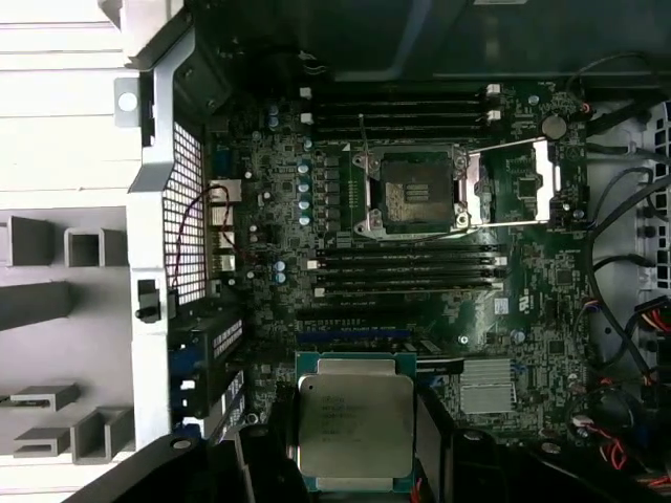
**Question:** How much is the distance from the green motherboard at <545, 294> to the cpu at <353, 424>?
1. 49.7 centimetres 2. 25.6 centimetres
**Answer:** 2. 25.6 centimetres

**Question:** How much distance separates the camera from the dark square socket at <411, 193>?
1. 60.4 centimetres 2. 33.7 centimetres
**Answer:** 2. 33.7 centimetres

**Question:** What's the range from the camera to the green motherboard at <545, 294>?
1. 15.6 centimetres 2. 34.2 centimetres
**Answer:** 2. 34.2 centimetres

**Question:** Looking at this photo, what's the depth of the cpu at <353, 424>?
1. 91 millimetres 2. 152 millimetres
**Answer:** 2. 152 millimetres

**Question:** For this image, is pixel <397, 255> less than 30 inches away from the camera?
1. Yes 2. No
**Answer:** 1. Yes

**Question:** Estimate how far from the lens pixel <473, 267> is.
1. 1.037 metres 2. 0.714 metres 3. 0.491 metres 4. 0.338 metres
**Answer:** 4. 0.338 metres

